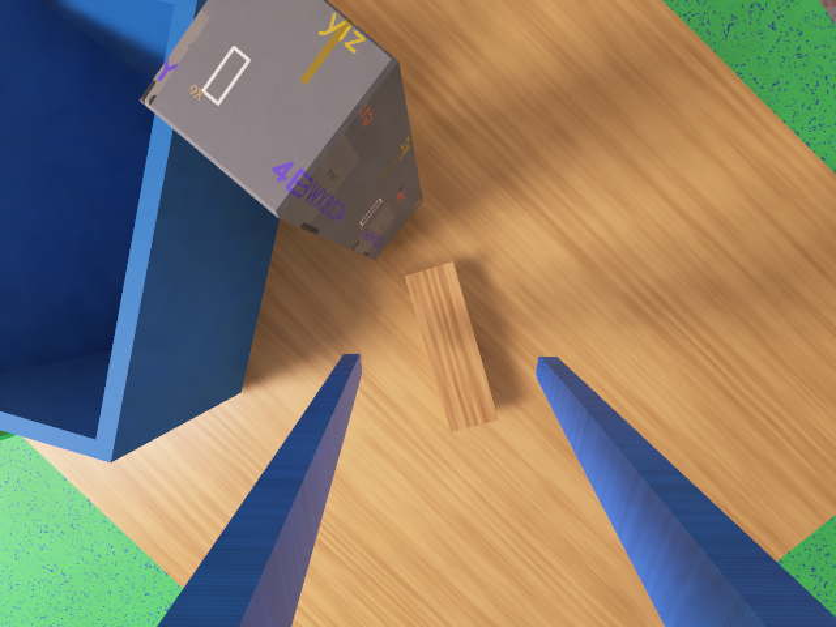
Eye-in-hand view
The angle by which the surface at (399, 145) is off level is 90 deg.
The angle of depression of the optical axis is 84 deg.
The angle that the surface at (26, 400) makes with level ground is 90 deg.
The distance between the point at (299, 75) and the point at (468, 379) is 117 mm.
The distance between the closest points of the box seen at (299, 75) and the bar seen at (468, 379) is 16 mm.
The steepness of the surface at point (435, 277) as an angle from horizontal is 0 deg.
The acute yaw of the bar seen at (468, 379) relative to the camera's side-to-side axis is 74 deg.
